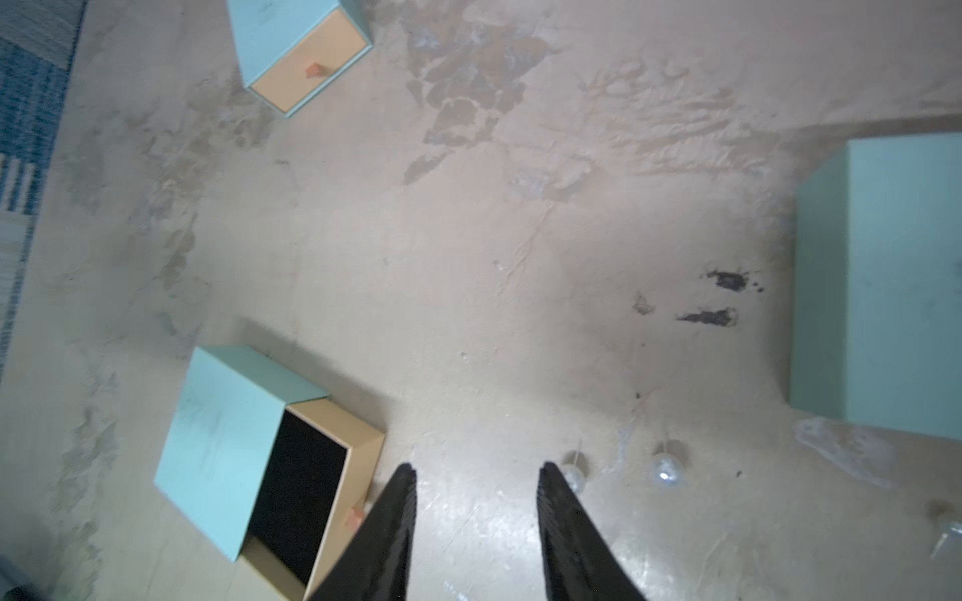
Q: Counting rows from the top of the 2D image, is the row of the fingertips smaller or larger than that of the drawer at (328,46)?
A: larger
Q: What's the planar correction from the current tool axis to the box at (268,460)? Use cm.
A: left by 13 cm; down by 8 cm
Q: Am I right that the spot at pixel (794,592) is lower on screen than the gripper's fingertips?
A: yes
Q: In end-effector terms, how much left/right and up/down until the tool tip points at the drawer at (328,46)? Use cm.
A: left by 11 cm; up by 13 cm
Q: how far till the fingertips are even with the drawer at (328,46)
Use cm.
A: about 23 cm
